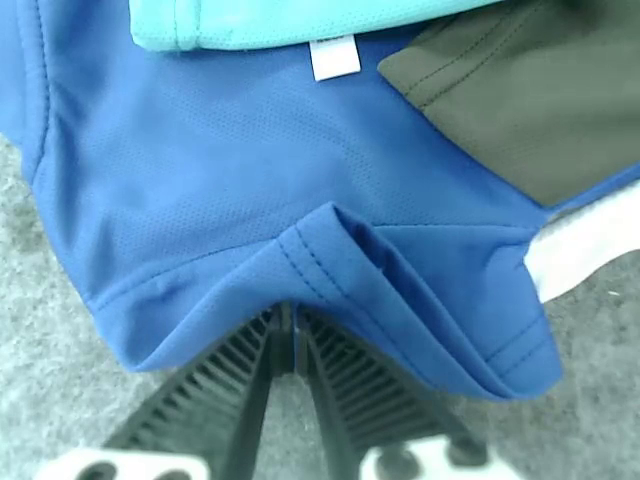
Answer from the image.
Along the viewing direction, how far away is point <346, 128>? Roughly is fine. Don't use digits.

thirteen centimetres

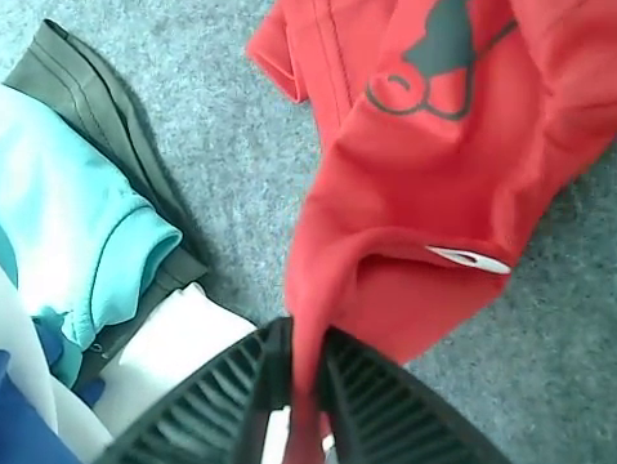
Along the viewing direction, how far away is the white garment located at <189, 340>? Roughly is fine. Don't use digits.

twenty-five centimetres

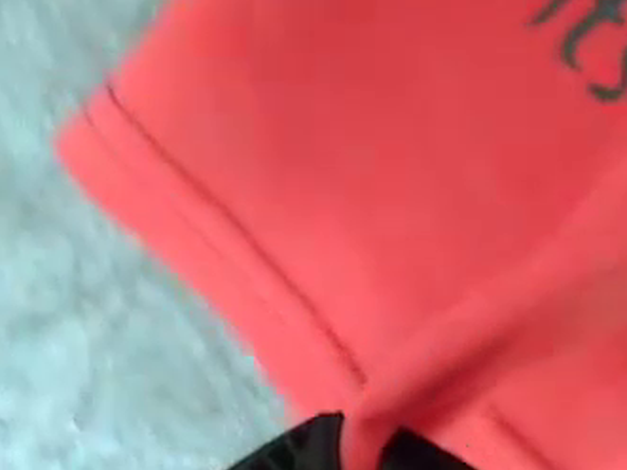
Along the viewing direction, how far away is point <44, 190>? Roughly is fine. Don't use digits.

eighteen centimetres

